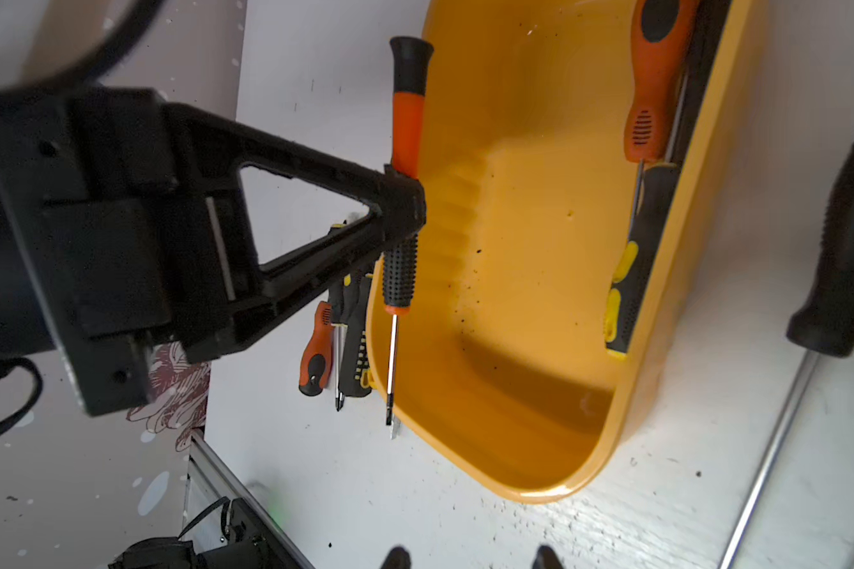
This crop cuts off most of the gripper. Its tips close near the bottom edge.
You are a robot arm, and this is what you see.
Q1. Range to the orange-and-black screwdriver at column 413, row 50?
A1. 14.5 centimetres

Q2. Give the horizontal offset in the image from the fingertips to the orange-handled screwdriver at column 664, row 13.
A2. 8.5 centimetres right

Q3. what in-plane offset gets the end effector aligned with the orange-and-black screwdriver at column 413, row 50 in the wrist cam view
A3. 1.8 centimetres left; 10.0 centimetres up

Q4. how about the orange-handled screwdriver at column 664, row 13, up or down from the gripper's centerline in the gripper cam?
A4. Up

